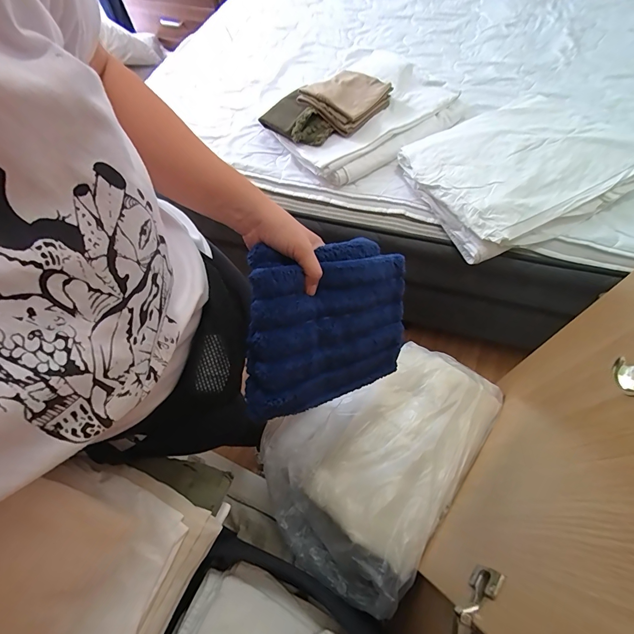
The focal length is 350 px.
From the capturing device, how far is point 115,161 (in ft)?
0.606

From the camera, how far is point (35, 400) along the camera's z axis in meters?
0.172

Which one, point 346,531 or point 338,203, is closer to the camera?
point 346,531

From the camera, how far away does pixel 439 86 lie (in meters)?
1.026

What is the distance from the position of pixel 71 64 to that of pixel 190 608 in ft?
1.986

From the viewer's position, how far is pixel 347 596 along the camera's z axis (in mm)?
523

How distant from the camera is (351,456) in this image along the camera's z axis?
583 mm

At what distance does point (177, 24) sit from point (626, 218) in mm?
2297

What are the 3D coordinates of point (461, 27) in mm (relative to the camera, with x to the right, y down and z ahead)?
(519, -1039, 1253)

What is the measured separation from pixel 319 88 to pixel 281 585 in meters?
1.071

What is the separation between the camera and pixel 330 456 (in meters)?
0.590

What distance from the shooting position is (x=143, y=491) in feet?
1.324

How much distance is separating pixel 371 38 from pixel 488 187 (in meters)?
0.925

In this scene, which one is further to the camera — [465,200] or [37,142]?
[465,200]

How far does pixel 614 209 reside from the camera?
31.81 inches

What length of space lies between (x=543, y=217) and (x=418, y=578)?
2.414 ft

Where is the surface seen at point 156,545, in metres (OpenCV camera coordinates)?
(-0.175, 0.250, 0.381)

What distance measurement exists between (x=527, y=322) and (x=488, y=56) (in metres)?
0.877

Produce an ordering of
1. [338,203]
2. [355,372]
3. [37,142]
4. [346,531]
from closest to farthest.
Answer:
[37,142]
[355,372]
[346,531]
[338,203]

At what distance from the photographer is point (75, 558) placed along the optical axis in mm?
298

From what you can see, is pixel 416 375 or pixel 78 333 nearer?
pixel 78 333

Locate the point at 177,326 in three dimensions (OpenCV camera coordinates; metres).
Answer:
(-0.125, 0.009, 0.313)

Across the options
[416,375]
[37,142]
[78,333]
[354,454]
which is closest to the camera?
[37,142]
